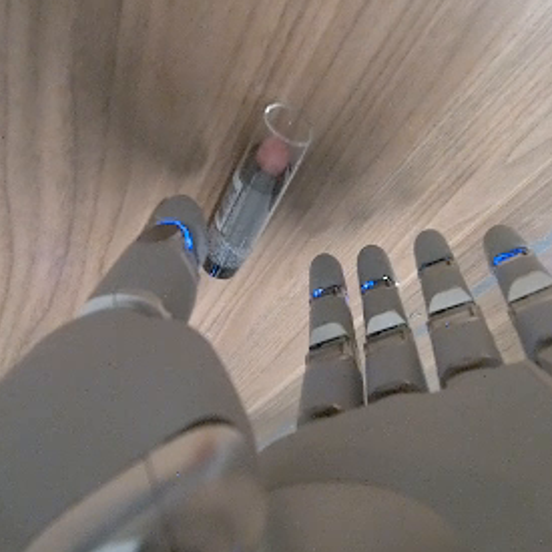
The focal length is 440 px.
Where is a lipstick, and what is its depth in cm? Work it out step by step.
Pixel: (251, 191)
Opposite edges: (212, 277), (294, 114)
Apparent size = √((294 − 212)² + (277 − 114)²) = 182 px
Physical size ≈ 7.2 cm
Depth = focal length × physical size ÷ apparent size = 440 × 7.2 ÷ 182 = 17.4 cm
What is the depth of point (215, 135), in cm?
15.7
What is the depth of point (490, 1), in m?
0.139
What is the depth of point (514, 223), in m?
0.261
